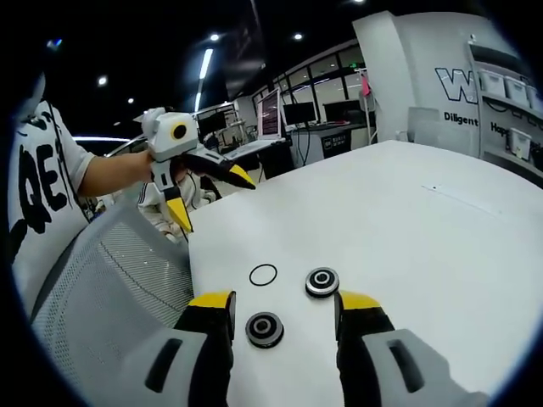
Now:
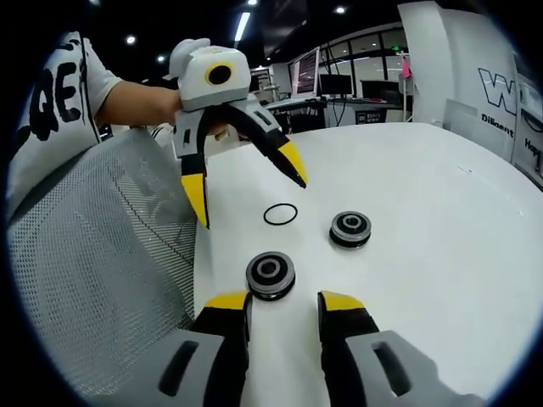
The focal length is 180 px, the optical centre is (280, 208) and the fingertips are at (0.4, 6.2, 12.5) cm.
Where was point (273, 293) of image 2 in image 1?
[268, 343]
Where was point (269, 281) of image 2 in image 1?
[264, 336]
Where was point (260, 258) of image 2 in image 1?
[254, 318]
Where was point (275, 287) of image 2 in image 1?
[269, 339]
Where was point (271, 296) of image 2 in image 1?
[266, 345]
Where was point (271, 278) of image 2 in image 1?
[265, 333]
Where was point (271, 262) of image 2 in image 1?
[263, 321]
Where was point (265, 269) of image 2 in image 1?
[259, 326]
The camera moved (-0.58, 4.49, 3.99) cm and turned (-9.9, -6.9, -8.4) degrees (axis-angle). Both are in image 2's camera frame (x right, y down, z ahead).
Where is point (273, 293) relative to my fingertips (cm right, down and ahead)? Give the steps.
Same point in image 1: (268, 343)
Lens distortion: too large to triangulate
Depth by eye ~ 13.1 cm
Right of the camera ~ -0.5 cm
Down from the camera ~ 6.8 cm
From the fingertips = (right, down, depth) - fingertips = (-0.5, 6.8, 13.1) - (0.4, 6.2, 12.5) = (-0.9, 0.6, 0.6) cm
Between the fingers? maybe
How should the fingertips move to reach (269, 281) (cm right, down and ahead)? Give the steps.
Same point in image 1: (264, 336)
Lens distortion: too large to triangulate
Depth by eye ~ 13.4 cm
Right of the camera ~ -0.9 cm
Down from the camera ~ 5.8 cm
From the fingertips = (right, down, depth) - fingertips = (-0.9, 5.8, 13.4) - (0.4, 6.2, 12.5) = (-1.3, -0.4, 0.9) cm
Between the fingers? maybe
